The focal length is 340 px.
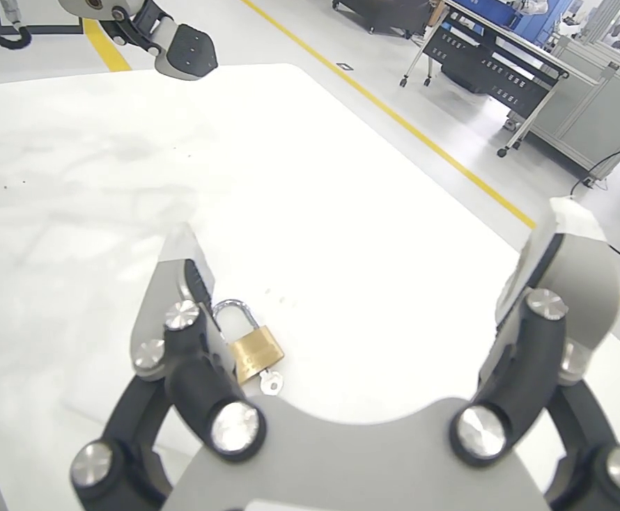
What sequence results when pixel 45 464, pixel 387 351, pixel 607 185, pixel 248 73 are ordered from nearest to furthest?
pixel 45 464, pixel 387 351, pixel 248 73, pixel 607 185

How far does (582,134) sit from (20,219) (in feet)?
11.036

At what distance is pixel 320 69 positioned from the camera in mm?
2340

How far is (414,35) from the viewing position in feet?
12.686

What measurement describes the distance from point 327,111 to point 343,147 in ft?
0.370

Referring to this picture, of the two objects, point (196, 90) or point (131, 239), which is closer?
point (131, 239)

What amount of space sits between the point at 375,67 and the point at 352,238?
9.324ft

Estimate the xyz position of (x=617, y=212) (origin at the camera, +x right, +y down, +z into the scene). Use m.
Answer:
(2.473, -0.312, 2.295)

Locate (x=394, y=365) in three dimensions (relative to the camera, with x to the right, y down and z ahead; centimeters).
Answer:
(9.0, 11.2, 35.0)

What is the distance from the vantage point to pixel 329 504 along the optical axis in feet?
0.181

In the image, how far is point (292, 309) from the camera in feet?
1.182

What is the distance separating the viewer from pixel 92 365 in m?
0.290

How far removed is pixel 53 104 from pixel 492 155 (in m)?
2.619

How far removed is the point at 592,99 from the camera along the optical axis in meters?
2.142

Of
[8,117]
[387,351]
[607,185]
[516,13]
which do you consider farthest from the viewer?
[607,185]

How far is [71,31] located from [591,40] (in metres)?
3.456

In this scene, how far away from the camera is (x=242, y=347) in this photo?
0.320 m

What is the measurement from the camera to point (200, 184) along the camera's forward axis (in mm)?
427

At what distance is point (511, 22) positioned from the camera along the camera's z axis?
1.995m

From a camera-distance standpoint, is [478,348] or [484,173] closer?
[478,348]

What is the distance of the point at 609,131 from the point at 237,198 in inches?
123.48

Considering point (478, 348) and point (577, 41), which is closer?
point (478, 348)

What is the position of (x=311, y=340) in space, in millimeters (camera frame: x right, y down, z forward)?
(4, 82, 345)
